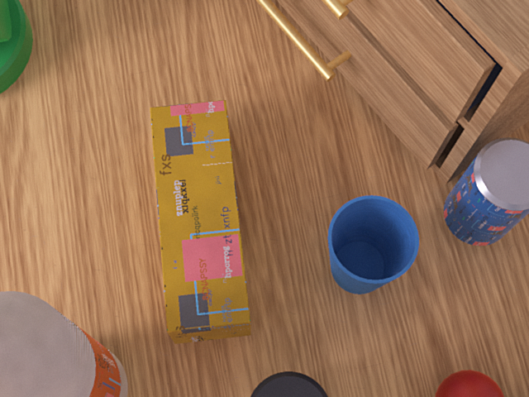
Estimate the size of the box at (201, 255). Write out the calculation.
True size ≈ 21.7 cm
Endpoints: (186, 104), (210, 339)
Apparent size = √((210 − 186)² + (339 − 104)²) = 236 px
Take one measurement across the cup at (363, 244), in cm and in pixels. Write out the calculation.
True size ≈ 7.9 cm
Endpoints: (330, 261), (412, 220)
Apparent size = √((412 − 330)² + (261 − 220)²) = 92 px
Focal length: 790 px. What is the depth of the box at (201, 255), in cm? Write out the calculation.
Distance = focal length × true size / apparent size = 790 × 21.7 / 236 = 72.6 cm
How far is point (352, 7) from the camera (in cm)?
70.0
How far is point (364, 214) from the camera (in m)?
0.711
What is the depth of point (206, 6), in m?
0.854
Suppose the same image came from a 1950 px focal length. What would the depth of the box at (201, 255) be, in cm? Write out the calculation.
Distance = focal length × true size / apparent size = 1950 × 21.7 / 236 = 179.3 cm
